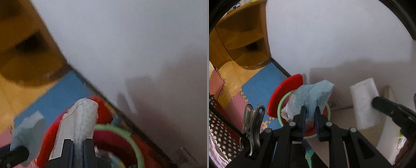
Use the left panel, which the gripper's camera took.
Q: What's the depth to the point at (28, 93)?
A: 116.9 centimetres
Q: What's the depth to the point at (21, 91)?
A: 119.4 centimetres
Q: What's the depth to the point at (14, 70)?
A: 116.3 centimetres
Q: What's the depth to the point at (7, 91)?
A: 122.3 centimetres
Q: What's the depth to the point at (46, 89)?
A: 115.9 centimetres
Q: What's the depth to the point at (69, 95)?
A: 107.5 centimetres
